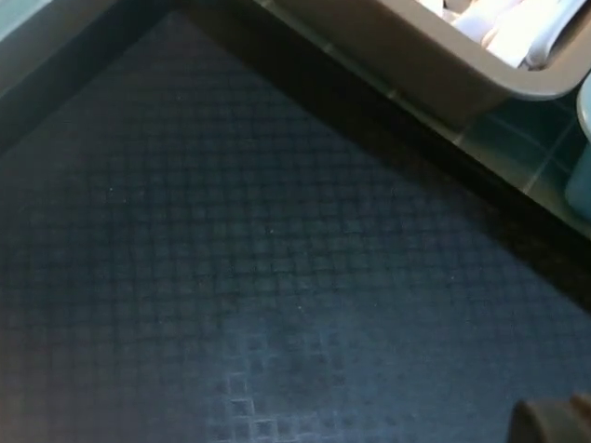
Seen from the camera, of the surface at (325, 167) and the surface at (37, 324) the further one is the surface at (325, 167).
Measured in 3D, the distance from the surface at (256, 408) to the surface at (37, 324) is 11.3 cm.
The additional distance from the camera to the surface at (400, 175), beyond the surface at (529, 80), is 6.6 cm.
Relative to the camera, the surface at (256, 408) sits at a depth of 40.1 cm.
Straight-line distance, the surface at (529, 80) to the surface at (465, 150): 8.6 cm.
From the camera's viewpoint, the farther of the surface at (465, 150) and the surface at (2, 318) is the surface at (465, 150).
